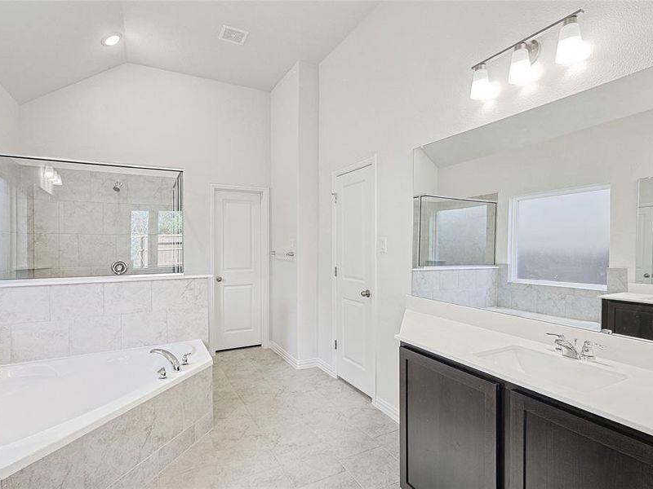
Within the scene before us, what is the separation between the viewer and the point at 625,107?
4.90ft

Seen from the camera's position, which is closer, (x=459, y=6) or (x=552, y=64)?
(x=552, y=64)

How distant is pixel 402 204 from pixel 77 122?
11.4 feet

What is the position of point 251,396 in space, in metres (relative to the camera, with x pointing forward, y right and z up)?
(3.22, -0.64, -1.31)

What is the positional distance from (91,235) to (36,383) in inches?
48.3

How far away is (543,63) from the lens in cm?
175

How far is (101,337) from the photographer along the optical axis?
114 inches

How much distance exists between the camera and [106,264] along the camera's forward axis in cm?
316

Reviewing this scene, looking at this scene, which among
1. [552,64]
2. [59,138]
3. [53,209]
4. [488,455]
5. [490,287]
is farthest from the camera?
[59,138]

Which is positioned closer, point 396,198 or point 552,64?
point 552,64

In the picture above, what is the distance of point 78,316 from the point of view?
112 inches

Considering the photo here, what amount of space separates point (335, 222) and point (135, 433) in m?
2.35

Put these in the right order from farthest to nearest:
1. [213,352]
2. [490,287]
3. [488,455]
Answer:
[213,352]
[490,287]
[488,455]

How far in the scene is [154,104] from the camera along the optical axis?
4.22 meters

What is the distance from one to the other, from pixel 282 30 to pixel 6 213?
2.72m

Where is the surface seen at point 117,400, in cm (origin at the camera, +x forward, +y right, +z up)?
(200, -111, -83)

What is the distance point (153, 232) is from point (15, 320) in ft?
3.77

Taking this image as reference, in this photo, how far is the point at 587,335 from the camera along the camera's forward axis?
1.57 metres

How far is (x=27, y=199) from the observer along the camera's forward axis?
2975 millimetres

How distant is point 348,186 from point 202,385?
2.04 meters

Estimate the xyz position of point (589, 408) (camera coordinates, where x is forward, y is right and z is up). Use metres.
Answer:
(1.14, 0.80, -0.50)

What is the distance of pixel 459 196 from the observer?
2.26 metres

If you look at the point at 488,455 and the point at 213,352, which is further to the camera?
the point at 213,352
